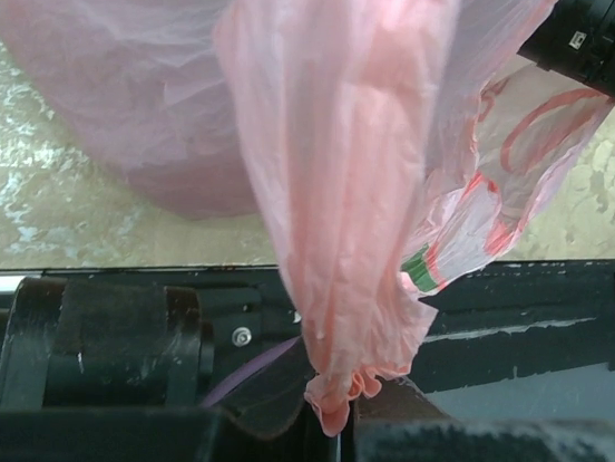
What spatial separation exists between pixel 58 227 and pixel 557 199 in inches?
17.27

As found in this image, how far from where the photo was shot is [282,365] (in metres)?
0.10

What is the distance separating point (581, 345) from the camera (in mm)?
474

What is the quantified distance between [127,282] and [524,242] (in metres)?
0.35

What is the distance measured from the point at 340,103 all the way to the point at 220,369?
29.4 centimetres

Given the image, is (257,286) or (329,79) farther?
(257,286)

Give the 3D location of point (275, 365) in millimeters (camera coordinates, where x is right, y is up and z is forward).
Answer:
(-6, -27, 97)

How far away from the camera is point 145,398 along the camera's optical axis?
188 millimetres

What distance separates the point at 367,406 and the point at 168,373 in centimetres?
13.9

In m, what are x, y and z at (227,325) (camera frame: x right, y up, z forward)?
(-0.054, -0.065, 0.339)

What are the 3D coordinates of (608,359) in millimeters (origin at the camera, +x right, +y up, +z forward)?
(336, -144, 492)

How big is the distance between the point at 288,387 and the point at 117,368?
12.7cm

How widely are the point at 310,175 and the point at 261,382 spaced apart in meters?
0.04

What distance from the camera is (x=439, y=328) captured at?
407mm

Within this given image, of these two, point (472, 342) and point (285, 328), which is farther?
point (472, 342)

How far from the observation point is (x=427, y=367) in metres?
0.40

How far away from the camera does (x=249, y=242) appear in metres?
0.35

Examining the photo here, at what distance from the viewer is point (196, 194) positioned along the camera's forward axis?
318 mm

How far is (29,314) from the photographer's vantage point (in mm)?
184

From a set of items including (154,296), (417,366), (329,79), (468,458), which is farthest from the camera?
(417,366)

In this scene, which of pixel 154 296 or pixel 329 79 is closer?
pixel 329 79

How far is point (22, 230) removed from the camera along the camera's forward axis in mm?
302

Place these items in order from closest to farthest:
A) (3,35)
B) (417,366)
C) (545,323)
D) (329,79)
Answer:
(329,79) → (3,35) → (417,366) → (545,323)
